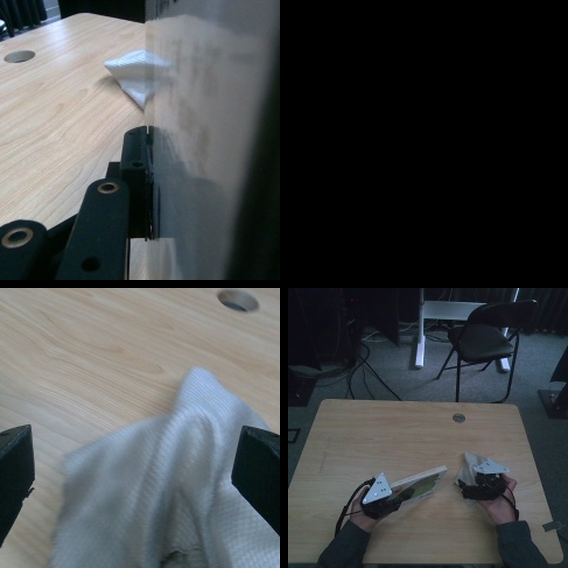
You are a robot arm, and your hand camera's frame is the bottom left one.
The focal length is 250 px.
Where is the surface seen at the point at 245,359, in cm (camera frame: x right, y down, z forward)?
(10.0, -6.5, 25.6)

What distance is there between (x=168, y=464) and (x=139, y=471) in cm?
2.8

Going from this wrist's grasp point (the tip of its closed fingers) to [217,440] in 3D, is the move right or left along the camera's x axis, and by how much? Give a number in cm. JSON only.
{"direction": "right", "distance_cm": 4.4}

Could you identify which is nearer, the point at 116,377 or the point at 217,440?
the point at 217,440

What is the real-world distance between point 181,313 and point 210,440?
0.654 ft

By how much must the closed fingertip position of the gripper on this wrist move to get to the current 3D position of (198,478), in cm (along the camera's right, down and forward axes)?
(3.4, 1.9, 1.8)

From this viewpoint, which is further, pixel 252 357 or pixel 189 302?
pixel 189 302

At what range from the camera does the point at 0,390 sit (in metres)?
0.18

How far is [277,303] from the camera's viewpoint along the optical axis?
32.7 centimetres

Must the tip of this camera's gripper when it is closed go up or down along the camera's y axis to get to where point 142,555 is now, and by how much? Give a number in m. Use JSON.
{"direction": "down", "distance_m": 0.054}

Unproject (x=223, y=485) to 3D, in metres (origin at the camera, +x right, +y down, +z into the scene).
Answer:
(0.041, 0.029, 0.133)

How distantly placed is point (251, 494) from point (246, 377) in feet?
0.59

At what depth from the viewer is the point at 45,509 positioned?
14.5 cm

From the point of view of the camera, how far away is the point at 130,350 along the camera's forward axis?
0.772 feet

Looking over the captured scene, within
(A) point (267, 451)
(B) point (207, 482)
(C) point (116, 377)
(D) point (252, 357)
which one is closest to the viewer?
(A) point (267, 451)

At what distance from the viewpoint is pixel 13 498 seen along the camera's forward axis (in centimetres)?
7.7

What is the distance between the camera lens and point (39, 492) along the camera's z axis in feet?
0.49

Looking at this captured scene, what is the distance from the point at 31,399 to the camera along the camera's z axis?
0.609 feet

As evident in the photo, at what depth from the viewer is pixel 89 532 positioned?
0.449 feet

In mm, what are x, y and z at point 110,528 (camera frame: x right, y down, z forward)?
(-17, 56, 138)

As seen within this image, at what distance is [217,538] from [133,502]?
44 millimetres

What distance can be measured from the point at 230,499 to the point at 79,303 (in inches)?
9.47

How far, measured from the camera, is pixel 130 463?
16.0cm

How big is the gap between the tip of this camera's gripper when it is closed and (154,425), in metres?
0.07

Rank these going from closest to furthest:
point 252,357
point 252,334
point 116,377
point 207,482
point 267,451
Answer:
point 267,451 < point 207,482 < point 116,377 < point 252,357 < point 252,334

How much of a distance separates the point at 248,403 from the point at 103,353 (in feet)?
0.43

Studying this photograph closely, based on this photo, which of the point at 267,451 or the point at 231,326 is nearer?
the point at 267,451
